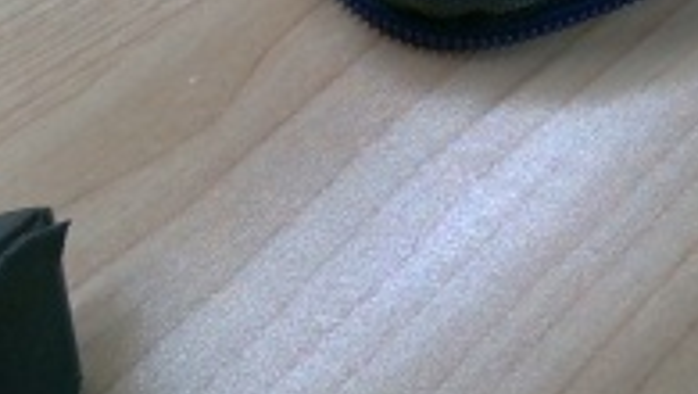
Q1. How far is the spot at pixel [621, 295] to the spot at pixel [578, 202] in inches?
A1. 0.6 inches

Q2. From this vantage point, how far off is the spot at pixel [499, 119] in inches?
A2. 4.4 inches

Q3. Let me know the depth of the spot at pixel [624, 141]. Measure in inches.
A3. 4.3 inches

